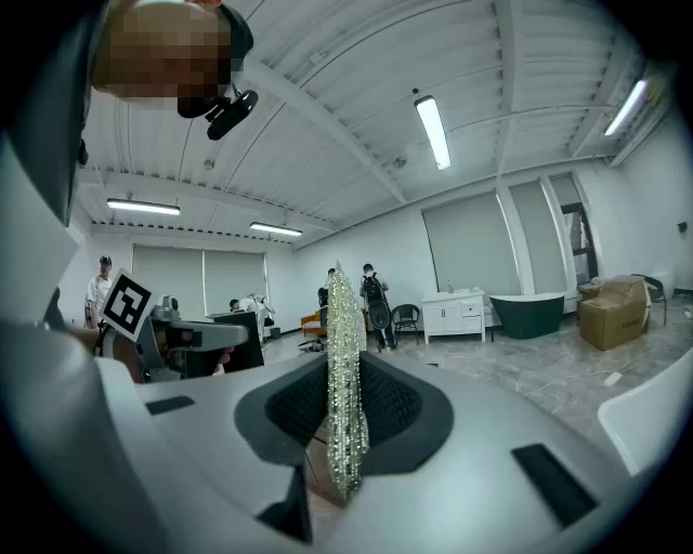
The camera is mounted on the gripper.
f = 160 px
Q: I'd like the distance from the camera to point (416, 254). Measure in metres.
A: The depth is 3.228m.
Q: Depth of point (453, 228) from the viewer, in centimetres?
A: 284.7cm, roughly.
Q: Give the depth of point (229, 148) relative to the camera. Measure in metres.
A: About 1.363m from the camera.
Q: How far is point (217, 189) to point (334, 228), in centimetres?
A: About 271.7cm.
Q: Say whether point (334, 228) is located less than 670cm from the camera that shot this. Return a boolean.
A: True
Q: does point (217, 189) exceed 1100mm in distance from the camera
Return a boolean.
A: True
